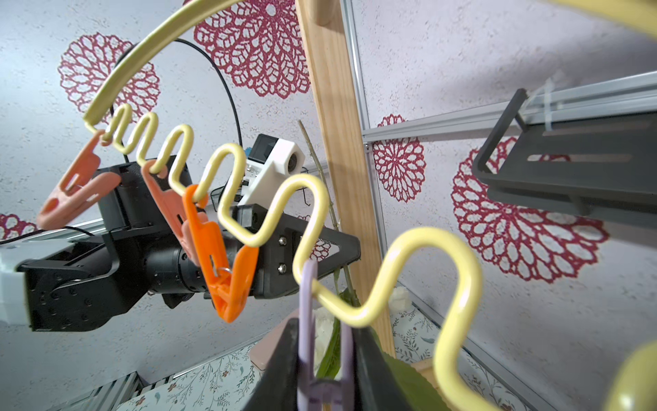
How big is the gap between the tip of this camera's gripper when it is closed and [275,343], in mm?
524

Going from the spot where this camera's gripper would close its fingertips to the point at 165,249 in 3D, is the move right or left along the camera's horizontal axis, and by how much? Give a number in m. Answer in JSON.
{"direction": "left", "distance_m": 0.142}

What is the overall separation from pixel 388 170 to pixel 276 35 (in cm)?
42.9

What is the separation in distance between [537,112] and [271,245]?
0.323 meters

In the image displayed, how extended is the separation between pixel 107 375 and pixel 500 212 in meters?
0.940

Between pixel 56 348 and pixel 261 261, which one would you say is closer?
pixel 261 261

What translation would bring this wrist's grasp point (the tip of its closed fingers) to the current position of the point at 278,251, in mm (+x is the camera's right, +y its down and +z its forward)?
(-38, -13, 89)

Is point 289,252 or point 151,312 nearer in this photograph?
point 289,252

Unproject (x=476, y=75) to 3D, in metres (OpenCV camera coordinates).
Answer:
(0.228, -0.178, 0.347)

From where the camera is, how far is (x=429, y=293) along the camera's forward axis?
598mm

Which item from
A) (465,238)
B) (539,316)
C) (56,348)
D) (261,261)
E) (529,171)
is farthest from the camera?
(56,348)

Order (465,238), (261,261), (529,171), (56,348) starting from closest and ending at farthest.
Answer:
(261,261)
(529,171)
(465,238)
(56,348)

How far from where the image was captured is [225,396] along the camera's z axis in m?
0.475

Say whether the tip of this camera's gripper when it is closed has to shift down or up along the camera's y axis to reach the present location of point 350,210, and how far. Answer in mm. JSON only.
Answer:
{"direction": "up", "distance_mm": 40}

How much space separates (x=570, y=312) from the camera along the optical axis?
31.9cm

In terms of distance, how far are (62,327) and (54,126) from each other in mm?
509

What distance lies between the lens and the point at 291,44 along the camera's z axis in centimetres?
58.7

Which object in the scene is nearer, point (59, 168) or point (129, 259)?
point (129, 259)

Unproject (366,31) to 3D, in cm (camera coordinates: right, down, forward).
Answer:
(10.0, -38.9, 56.3)

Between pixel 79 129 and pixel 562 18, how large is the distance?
2.654ft

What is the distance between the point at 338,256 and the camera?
0.626 ft

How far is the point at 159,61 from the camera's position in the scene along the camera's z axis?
0.505 m

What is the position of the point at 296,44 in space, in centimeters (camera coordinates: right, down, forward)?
(-7.6, -37.7, 59.1)

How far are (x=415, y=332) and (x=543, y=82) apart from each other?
1.595 feet

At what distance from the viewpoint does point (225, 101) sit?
559 mm

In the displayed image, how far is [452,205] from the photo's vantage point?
458 mm

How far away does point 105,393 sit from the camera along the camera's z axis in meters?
0.549
